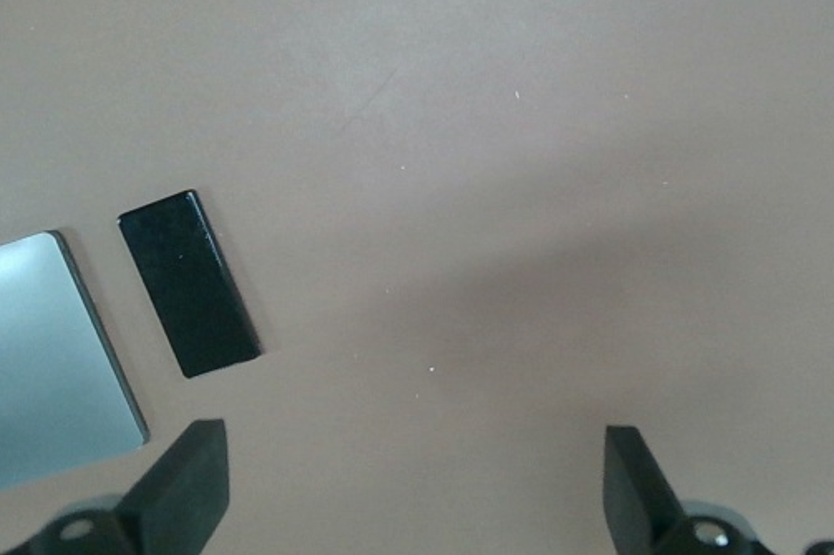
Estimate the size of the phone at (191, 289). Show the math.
Physical size ≈ 15.8 cm
Endpoints: (154, 202), (224, 367)
Apparent size = √((224 - 154)² + (367 - 202)²) = 179 px
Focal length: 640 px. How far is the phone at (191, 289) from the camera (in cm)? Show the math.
Depth = focal length × physical size / apparent size = 640 × 15.8 / 179 = 56.5 cm
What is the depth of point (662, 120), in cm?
53.5
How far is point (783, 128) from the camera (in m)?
0.53
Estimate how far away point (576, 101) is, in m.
0.53
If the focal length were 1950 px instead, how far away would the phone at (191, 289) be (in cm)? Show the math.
Depth = focal length × physical size / apparent size = 1950 × 15.8 / 179 = 172.1 cm
